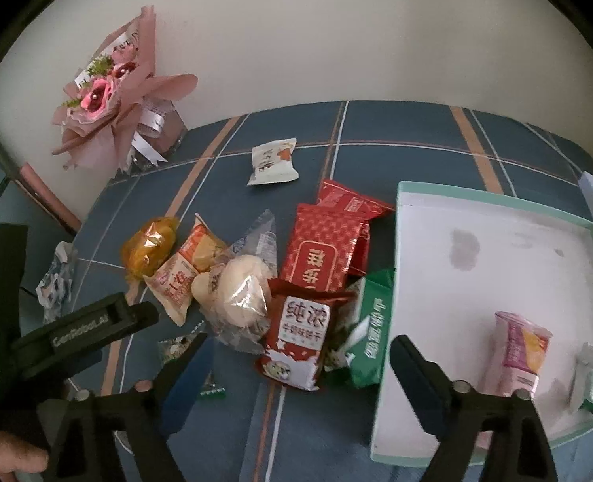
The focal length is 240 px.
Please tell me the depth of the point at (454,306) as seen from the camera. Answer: 16.2 centimetres
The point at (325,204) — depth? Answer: 21.3 centimetres
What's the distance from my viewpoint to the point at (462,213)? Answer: 20.5 centimetres
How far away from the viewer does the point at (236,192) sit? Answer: 30.9 centimetres
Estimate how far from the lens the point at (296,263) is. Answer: 19.5 centimetres
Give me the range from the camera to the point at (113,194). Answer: 46.4 centimetres
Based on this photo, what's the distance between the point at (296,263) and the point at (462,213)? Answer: 17.5 centimetres
